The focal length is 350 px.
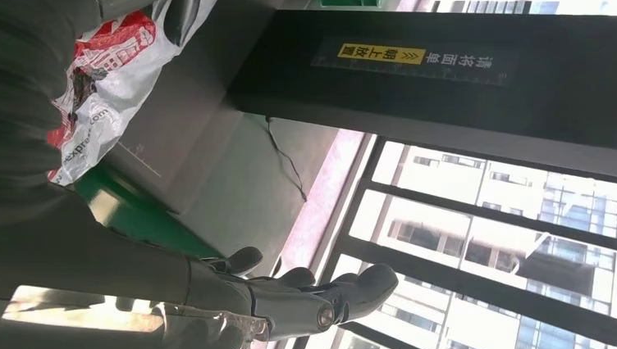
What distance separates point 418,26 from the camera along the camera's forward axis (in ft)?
1.24

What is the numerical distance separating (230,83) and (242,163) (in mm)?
143

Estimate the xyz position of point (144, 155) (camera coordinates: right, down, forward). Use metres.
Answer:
(-0.156, -0.018, 0.334)

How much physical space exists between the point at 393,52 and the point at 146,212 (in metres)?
0.33

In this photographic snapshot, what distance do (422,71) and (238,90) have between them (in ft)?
0.67

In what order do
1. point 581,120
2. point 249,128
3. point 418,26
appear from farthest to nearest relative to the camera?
1. point 249,128
2. point 418,26
3. point 581,120

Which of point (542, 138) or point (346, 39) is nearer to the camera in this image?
point (542, 138)

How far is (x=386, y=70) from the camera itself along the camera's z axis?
36.2 cm

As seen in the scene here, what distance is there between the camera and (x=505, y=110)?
30.2 cm

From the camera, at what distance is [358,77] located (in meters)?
0.37

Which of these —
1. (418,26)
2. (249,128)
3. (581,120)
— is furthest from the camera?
(249,128)

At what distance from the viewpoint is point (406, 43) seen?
37.1cm

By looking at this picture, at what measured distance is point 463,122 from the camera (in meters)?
0.31

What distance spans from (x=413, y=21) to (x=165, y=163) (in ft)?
0.99

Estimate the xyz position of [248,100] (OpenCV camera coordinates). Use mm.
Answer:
(-70, -86, 413)

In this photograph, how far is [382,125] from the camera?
1.150ft

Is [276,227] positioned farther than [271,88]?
Yes

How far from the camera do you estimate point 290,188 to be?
2.226 feet

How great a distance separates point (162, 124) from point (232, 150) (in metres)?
0.16

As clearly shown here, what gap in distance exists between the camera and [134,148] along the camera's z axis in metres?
0.32

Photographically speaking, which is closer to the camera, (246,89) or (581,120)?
(581,120)

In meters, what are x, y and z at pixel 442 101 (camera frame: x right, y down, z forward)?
(0.122, -0.066, 0.325)
